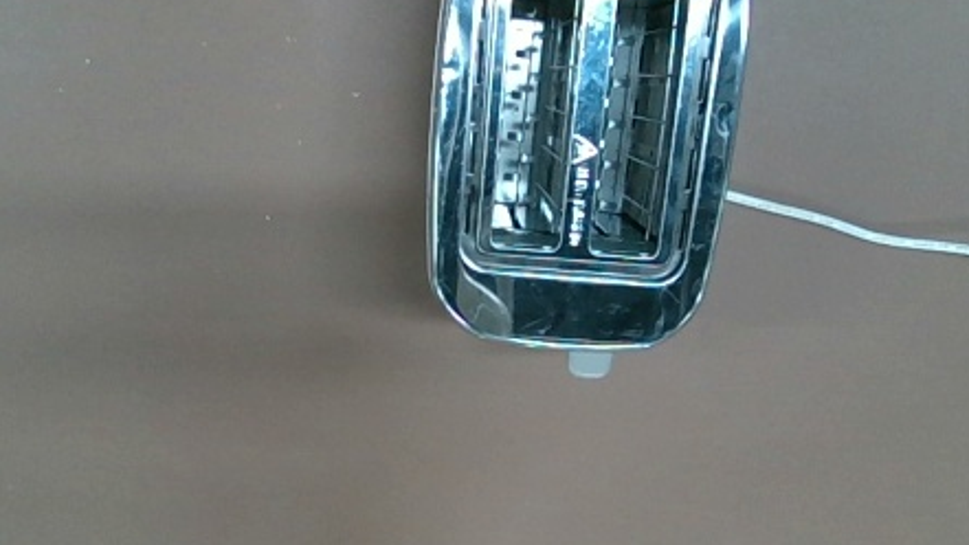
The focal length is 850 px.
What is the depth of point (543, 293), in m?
0.45
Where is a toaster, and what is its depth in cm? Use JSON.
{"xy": [592, 194], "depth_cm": 44.0}
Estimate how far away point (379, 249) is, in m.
0.63
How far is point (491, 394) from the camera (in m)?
0.66
